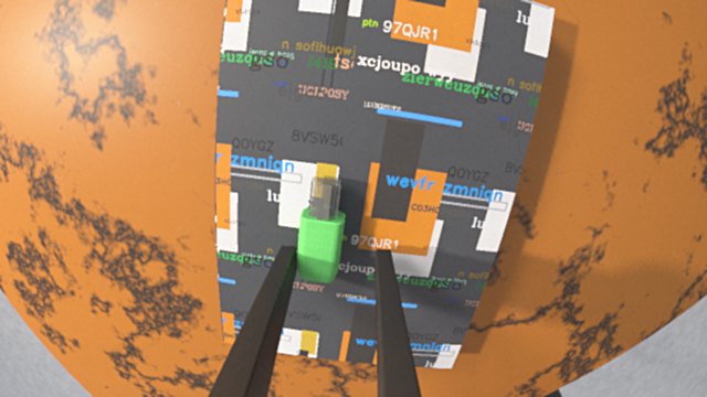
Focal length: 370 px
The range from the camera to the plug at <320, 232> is 14.6 centimeters.
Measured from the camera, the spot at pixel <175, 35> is 14.6 centimeters away.
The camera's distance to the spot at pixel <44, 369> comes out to 155.0 centimeters.
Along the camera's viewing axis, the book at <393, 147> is 14.6 centimeters out.
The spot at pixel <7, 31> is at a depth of 13.8 centimeters.
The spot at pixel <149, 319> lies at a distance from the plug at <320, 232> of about 15.4 centimeters.
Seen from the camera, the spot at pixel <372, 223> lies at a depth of 15.9 centimeters.
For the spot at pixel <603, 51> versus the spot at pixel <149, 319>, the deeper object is the spot at pixel <149, 319>.
